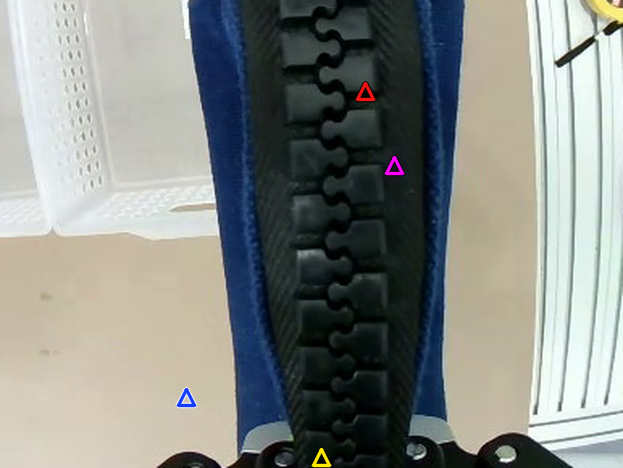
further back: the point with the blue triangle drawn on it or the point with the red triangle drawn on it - the point with the blue triangle drawn on it
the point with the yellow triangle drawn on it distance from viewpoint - 8.6 cm
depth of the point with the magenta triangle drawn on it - 7.5 cm
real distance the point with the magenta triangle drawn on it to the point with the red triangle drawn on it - 1.0 cm
